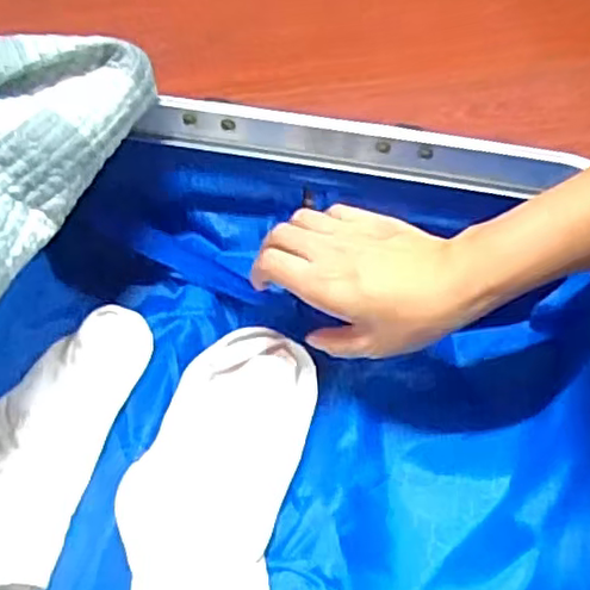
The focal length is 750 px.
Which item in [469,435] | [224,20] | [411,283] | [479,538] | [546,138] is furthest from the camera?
[224,20]

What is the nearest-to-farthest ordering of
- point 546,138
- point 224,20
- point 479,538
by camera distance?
point 479,538 < point 546,138 < point 224,20

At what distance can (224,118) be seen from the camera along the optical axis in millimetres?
521

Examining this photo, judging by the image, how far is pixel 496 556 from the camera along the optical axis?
460mm

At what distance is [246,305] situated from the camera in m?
0.564

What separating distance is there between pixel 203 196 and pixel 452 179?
19.0cm

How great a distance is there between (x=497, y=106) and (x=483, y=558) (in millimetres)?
505

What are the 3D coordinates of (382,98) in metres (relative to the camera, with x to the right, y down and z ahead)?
(0.095, -0.215, 0.806)

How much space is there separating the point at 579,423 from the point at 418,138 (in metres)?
0.205

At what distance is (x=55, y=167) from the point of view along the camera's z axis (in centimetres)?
47.1

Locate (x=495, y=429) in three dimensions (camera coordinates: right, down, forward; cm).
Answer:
(13.6, 9.1, 51.3)

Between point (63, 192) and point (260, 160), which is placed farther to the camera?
point (260, 160)

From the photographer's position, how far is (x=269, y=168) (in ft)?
1.779

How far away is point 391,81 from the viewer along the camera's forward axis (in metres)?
0.805

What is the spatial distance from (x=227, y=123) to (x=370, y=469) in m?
0.255

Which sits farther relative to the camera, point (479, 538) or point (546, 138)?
point (546, 138)

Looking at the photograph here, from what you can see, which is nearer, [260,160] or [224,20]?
[260,160]

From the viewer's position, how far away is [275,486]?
1.666ft

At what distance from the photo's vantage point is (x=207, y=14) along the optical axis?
0.890m

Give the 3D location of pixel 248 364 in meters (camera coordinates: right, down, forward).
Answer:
(-0.034, 0.049, 0.546)

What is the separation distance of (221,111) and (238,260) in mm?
117

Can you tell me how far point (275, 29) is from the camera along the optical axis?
2.849ft

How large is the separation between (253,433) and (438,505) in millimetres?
133
